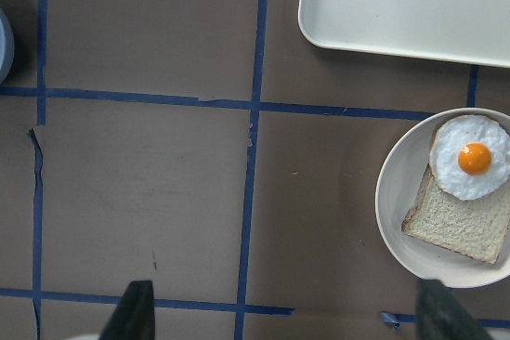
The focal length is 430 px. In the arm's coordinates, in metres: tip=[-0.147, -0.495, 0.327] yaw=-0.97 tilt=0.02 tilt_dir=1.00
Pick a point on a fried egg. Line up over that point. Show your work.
Fried egg: pixel (473, 150)
Going straight down, the gripper lands at: (261, 160)
Offset right in the image ≈ 0.221 m
Offset up in the image ≈ 0.012 m
Image right, in the arm's axes = (cos(yaw), sin(yaw)) = (cos(-0.97), sin(-0.97)) = (0.565, -0.825)
Image up, in the arm's axes = (-sin(yaw), cos(yaw)) = (0.825, 0.565)
Move = offset right × image right + offset up × image up = 0.221 × (0.565, -0.825) + 0.012 × (0.825, 0.565) = (0.135, -0.176) m
Target = tip + move = (-0.147, -0.495) + (0.135, -0.176) = (-0.012, -0.671) m
Length of the move = √(0.135² + (-0.176)²) = 0.222 m
Already lined up (within 0.02 m)? 0.222 ≥ 0.02, so no
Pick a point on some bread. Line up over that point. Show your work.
Bread: pixel (469, 228)
Going straight down, the gripper lands at: (261, 160)
Offset right in the image ≈ 0.228 m
Offset up in the image ≈ -0.075 m
Image right, in the arm's axes = (cos(yaw), sin(yaw)) = (cos(-0.97), sin(-0.97)) = (0.565, -0.825)
Image up, in the arm's axes = (-sin(yaw), cos(yaw)) = (0.825, 0.565)
Move = offset right × image right + offset up × image up = 0.228 × (0.565, -0.825) + (-0.075) × (0.825, 0.565) = (0.067, -0.230) m
Target = tip + move = (-0.147, -0.495) + (0.067, -0.230) = (-0.080, -0.725) m
Length of the move = √(0.067² + (-0.230)²) = 0.240 m
Already lined up (within 0.02 m)? 0.240 ≥ 0.02, so no
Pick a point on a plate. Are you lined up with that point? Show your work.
Plate: pixel (427, 260)
Going straight down, the gripper lands at: (261, 160)
Offset right in the image ≈ 0.186 m
Offset up in the image ≈ -0.116 m
Image right, in the arm's axes = (cos(yaw), sin(yaw)) = (cos(-0.97), sin(-0.97)) = (0.565, -0.825)
Image up, in the arm's axes = (-sin(yaw), cos(yaw)) = (0.825, 0.565)
Move = offset right × image right + offset up × image up = 0.186 × (0.565, -0.825) + (-0.116) × (0.825, 0.565) = (0.009, -0.219) m
Target = tip + move = (-0.147, -0.495) + (0.009, -0.219) = (-0.138, -0.714) m
Length of the move = √(0.009² + (-0.219)²) = 0.219 m
Lined up (within 0.02 m)? 0.219 ≥ 0.02, so no
